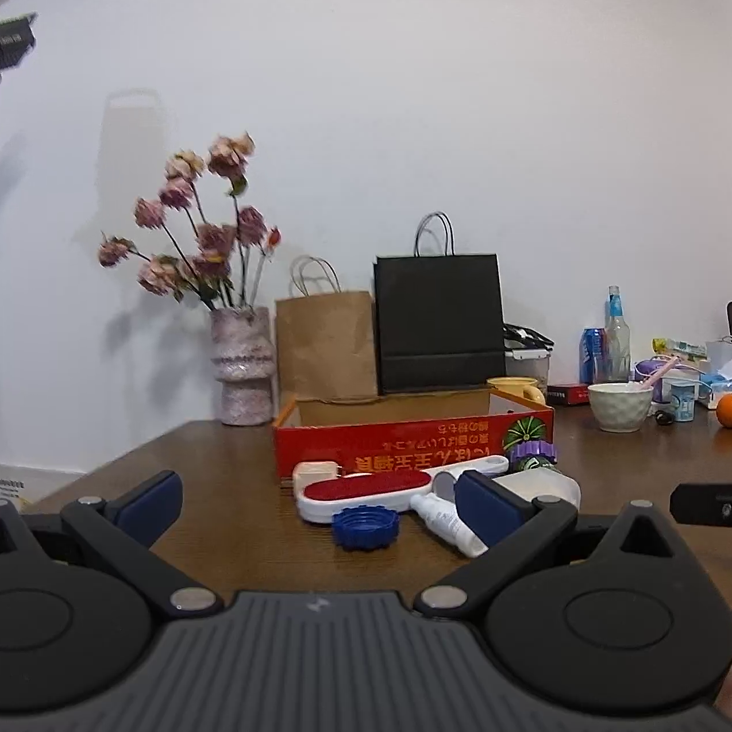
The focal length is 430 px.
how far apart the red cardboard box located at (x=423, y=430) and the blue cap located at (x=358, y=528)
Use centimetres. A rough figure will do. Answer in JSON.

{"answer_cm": 17}

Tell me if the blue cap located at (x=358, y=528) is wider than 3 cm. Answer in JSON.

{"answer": true}

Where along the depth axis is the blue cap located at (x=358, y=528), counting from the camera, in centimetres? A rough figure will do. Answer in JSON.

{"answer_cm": 31}

